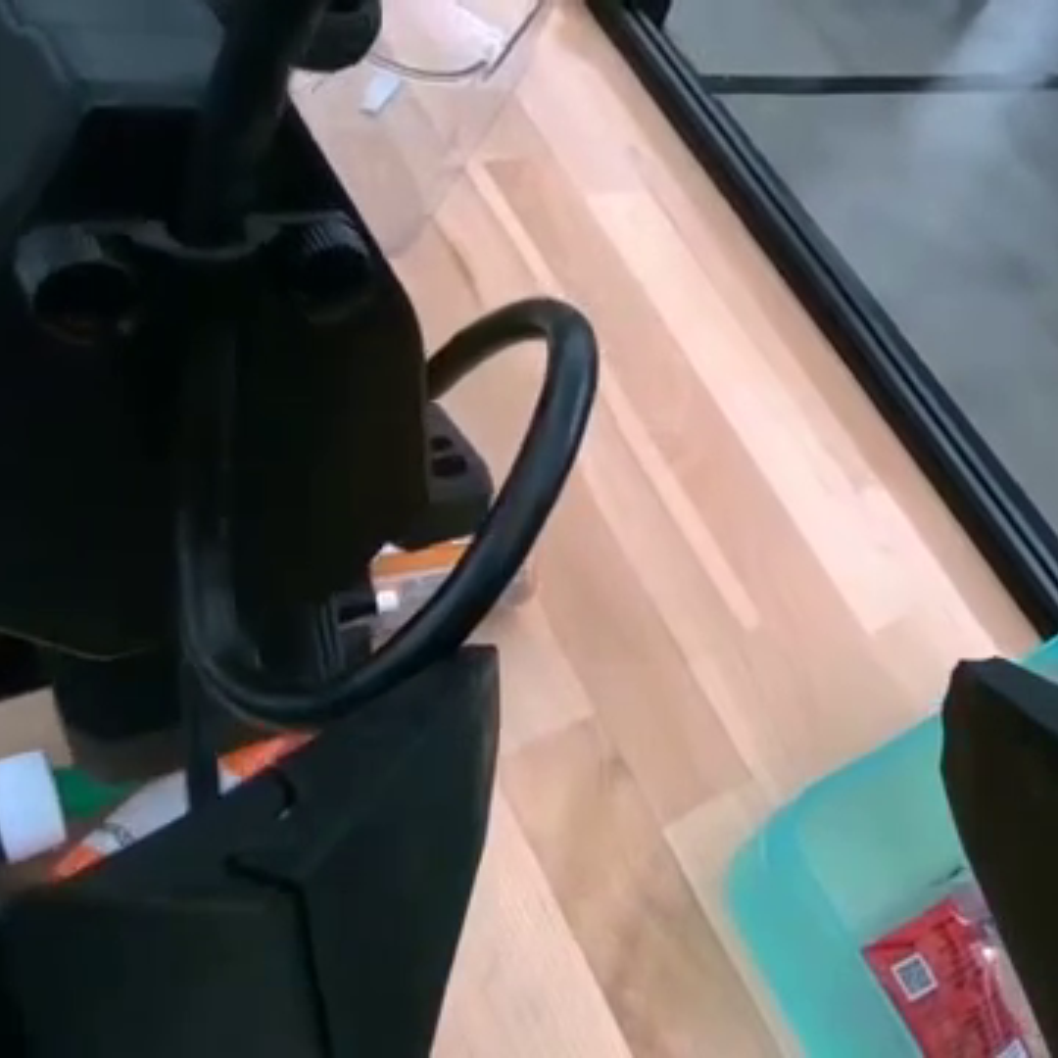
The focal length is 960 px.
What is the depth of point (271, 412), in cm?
12.0
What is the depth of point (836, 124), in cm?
243.8
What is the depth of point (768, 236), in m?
0.561
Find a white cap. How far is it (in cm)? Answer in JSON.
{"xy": [24, 794], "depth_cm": 25.2}
